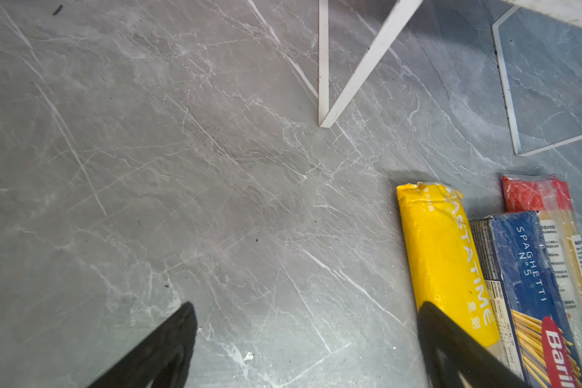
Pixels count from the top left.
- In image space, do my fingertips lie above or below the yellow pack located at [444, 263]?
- In the photo, the fingertips are below the yellow pack located at [444, 263].
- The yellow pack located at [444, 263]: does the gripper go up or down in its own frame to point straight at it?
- In the end effector's frame, pointing straight at the yellow pack located at [444, 263] requires the gripper to move down.
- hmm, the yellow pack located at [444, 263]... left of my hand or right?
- Looks like right.
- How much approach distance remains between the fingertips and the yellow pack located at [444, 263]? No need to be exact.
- The yellow pack located at [444, 263] is 10 cm ahead.
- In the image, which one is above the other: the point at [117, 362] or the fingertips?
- The fingertips appear above the point at [117, 362] in the image.
